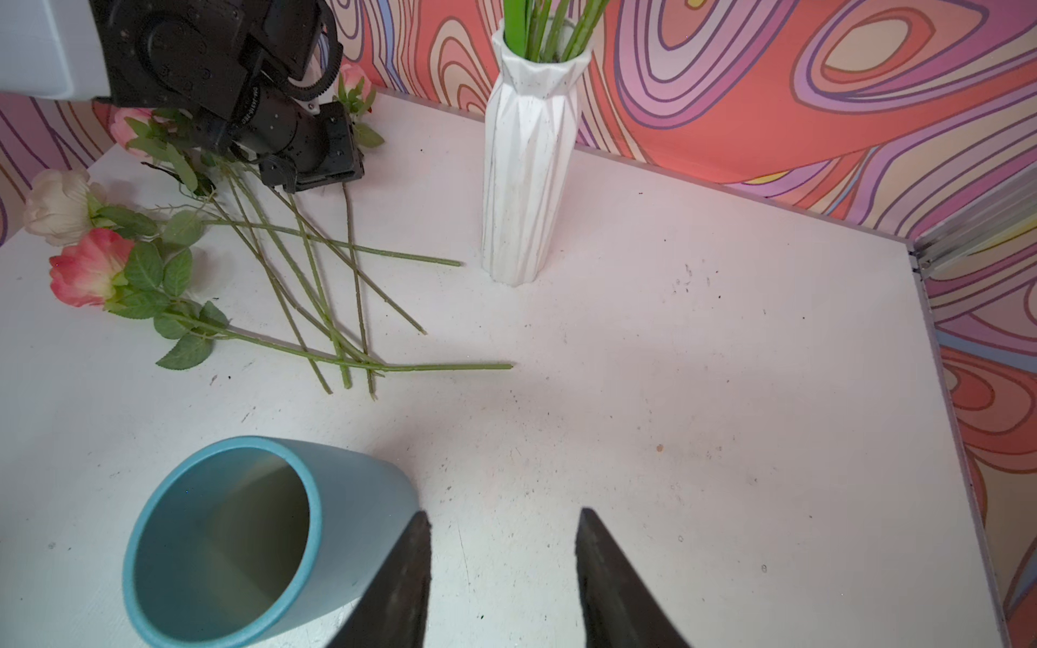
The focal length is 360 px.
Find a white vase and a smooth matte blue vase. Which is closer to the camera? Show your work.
White vase: at (534, 104), depth ≈ 27.0 cm
Smooth matte blue vase: at (243, 557), depth ≈ 19.9 cm
Comparison: 19.9 < 27.0
Answer: smooth matte blue vase
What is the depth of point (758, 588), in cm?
33.3
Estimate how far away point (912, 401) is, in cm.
41.9
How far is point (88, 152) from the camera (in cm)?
53.1
